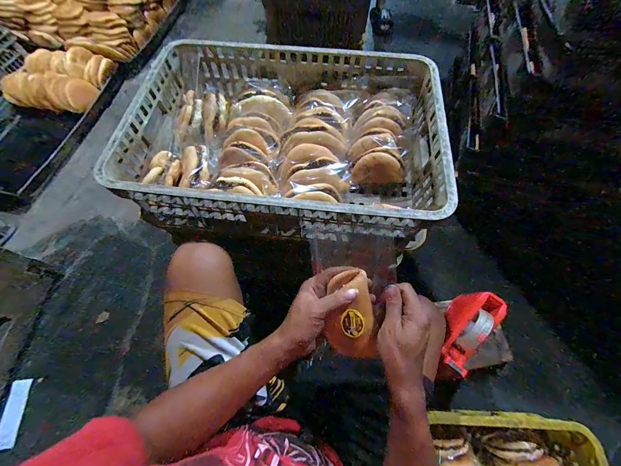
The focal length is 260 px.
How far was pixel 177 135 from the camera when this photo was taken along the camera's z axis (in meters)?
0.58

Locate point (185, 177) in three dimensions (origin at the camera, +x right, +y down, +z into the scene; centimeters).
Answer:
(-24.4, -10.8, 51.1)

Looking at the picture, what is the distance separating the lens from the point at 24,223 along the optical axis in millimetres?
1042

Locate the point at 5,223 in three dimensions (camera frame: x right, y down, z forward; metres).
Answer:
(-1.155, -0.034, 0.989)

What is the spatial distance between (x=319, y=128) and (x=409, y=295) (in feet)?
1.32

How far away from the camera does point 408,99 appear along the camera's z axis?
2.007 ft

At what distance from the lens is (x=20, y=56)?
1.36 metres

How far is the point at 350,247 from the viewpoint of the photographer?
1.705 feet

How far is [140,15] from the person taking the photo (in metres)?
1.42

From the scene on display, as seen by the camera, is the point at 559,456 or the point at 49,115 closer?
the point at 559,456

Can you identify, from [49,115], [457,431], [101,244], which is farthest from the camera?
[49,115]

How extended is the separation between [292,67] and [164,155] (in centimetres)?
35.8

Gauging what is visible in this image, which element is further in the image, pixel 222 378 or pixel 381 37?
pixel 381 37

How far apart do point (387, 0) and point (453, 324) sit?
3.594ft

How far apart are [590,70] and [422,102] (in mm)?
328

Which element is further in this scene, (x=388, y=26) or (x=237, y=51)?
(x=388, y=26)

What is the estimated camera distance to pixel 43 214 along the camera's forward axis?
43.08 inches

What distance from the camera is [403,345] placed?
12.77 inches

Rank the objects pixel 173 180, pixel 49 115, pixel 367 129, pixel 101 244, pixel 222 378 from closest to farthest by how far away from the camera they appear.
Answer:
pixel 222 378, pixel 173 180, pixel 367 129, pixel 101 244, pixel 49 115

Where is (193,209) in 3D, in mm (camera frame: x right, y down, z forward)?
(-213, -42, 475)

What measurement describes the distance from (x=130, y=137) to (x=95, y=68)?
116.3 cm

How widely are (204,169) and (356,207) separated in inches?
12.57

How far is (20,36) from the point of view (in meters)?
1.35
